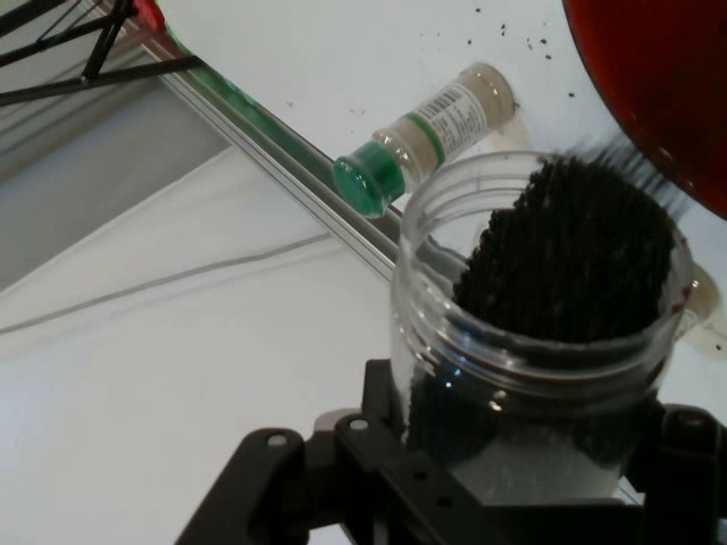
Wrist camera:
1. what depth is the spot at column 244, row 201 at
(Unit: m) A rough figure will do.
0.98
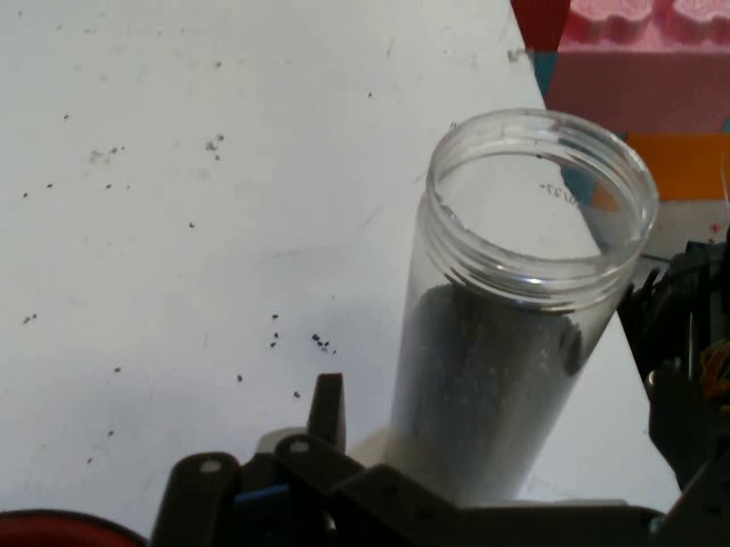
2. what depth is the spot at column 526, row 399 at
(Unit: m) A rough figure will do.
0.22
